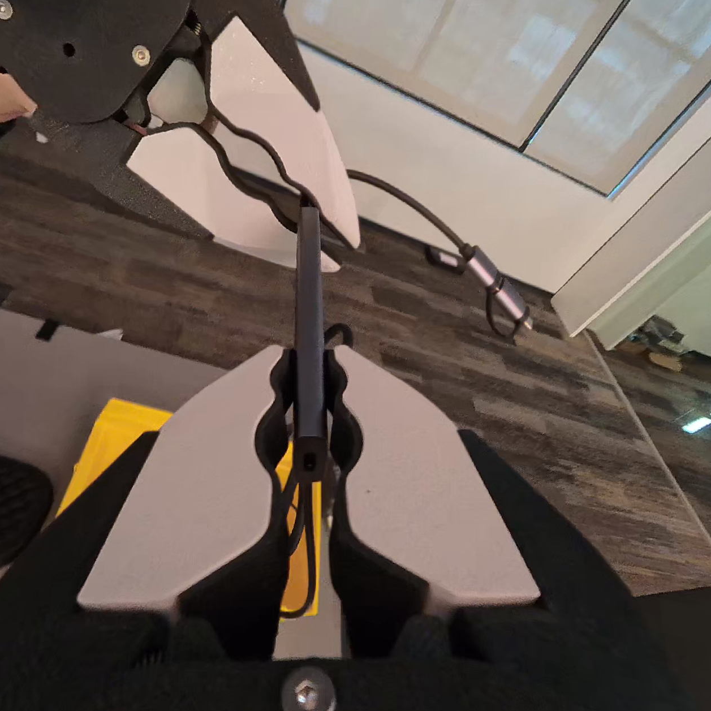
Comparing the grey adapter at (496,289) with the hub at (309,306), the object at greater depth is the grey adapter.
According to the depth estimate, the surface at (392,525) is 3 inches from the camera.
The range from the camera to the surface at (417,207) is 10 inches.
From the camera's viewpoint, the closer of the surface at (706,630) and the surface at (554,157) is the surface at (706,630).
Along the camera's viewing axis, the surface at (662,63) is 105 inches out.
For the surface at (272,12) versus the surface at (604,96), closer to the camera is the surface at (272,12).
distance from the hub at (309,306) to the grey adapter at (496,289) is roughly 5 inches
